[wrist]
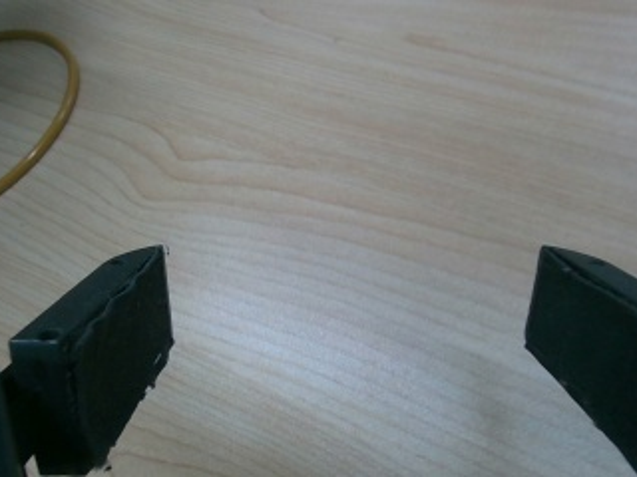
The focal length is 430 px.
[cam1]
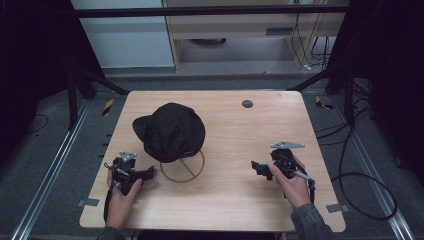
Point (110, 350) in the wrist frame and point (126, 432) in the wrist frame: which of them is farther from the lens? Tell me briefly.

Point (126, 432) in the wrist frame, by depth.

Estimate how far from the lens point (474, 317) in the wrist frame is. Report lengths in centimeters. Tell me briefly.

About 15.2 cm.

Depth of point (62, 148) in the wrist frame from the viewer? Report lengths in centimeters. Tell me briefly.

Roughly 22.7 cm from the viewpoint.

